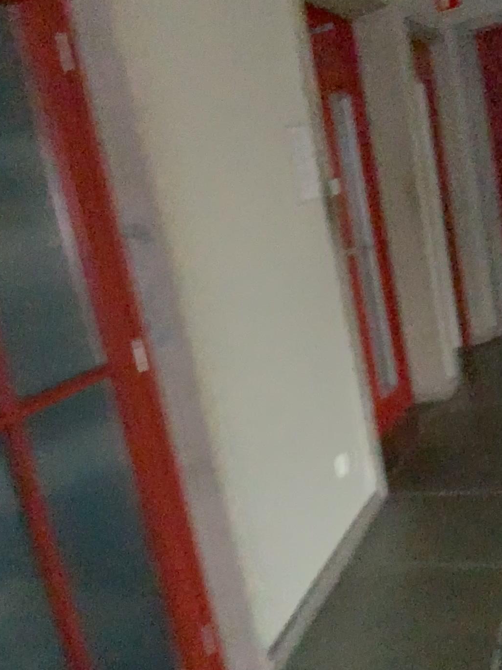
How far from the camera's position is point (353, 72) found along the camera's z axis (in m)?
4.72

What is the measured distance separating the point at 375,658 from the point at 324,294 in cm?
152

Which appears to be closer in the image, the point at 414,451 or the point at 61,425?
the point at 61,425

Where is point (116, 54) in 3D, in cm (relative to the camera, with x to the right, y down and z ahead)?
(-35, -72, 206)

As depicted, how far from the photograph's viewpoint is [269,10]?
315cm

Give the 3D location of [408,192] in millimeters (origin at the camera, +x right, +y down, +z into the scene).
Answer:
(978, -887, 4916)

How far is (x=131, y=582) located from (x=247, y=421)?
0.73 metres

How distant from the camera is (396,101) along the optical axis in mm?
4811

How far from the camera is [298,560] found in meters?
2.78

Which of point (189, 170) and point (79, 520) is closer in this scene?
point (79, 520)

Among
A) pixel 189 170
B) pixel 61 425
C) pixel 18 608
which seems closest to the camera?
pixel 18 608

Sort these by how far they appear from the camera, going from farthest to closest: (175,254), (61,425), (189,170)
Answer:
1. (189,170)
2. (175,254)
3. (61,425)

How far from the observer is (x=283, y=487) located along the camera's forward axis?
2750mm

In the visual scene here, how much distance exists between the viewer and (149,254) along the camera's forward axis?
6.99ft

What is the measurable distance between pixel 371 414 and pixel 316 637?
167cm

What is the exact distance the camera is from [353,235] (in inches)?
185

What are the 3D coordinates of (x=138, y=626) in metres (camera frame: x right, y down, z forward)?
(-0.33, 0.85, 2.24)

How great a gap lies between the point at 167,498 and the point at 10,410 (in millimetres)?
658

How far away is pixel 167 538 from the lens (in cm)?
214

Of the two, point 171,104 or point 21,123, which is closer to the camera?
point 21,123

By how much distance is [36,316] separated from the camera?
74.5 inches

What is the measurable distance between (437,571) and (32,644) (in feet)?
5.47

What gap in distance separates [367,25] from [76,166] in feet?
10.6
